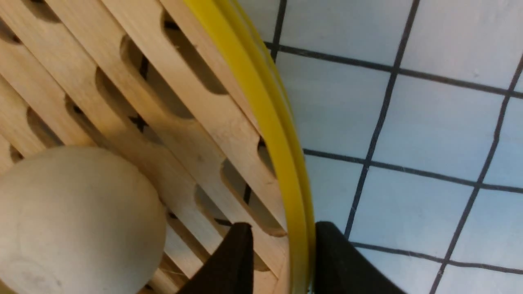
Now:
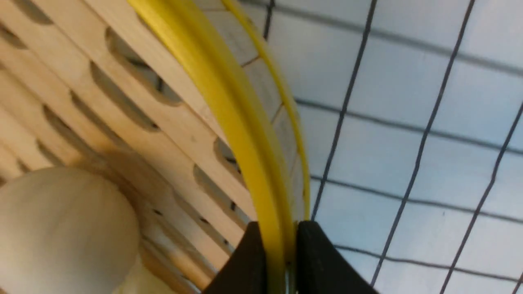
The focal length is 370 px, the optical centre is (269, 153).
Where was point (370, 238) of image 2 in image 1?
[417, 241]
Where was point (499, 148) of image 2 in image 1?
out of view
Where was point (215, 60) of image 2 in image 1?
moved
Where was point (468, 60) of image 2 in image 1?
out of view
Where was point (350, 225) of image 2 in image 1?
[390, 225]
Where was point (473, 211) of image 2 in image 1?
out of view
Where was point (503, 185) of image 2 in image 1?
out of view
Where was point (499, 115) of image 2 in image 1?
out of view
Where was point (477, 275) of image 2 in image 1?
out of view
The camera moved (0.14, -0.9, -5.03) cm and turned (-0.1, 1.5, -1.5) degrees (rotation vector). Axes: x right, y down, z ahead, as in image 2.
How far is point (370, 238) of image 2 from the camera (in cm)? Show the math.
Same point in image 1: (417, 241)
Lens distortion: small
Without the rotation = (417, 241) rotated by (0.1, -1.5, 1.5) degrees = (404, 243)
Parallax in x = 404 - 370 = 34 px
Pixels from centre = 404 - 269 = 135 px
Depth = (focal length · move right - pixels from centre · move ahead) / parallax = (370 · 0.14 - 135 · (-5.03)) / 34 = (51.8 - (-679.05)) / 34 = 730.85 / 34 = 21.5 cm
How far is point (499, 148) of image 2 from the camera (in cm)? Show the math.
Same point in image 1: out of view, so can't triangulate
Estimated depth ≈ 20.3 cm
